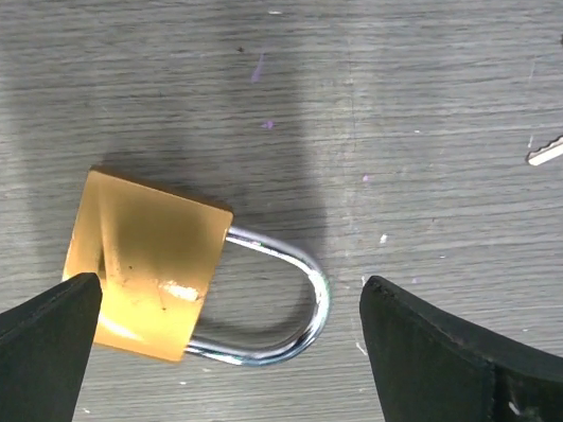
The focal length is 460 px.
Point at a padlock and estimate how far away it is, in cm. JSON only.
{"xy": [152, 233], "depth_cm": 15.2}
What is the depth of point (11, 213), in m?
0.166
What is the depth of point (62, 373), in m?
0.117
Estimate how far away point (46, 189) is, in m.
0.163
